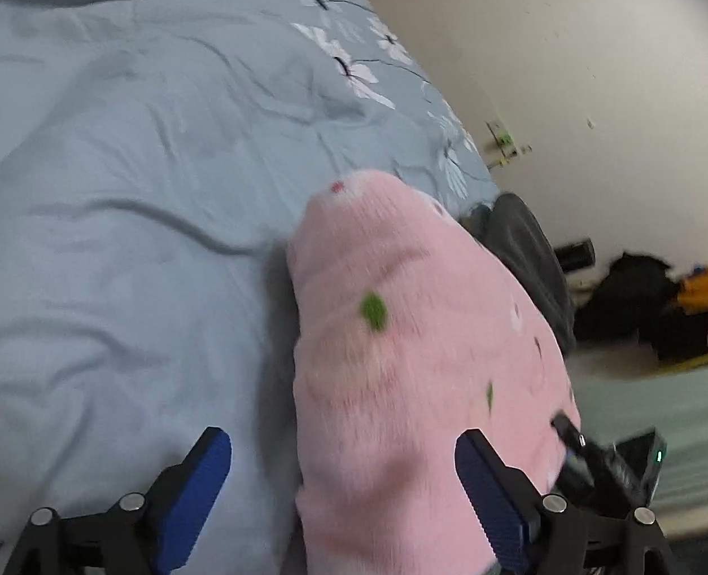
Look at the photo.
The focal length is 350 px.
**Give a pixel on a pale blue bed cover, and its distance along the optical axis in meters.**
column 80, row 222, 0.116 metres

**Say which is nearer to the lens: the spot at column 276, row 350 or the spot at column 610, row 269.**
The spot at column 276, row 350.

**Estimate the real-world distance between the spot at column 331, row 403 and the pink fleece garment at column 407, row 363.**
Around 0.034 metres.

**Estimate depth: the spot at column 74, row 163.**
Around 0.124 metres.

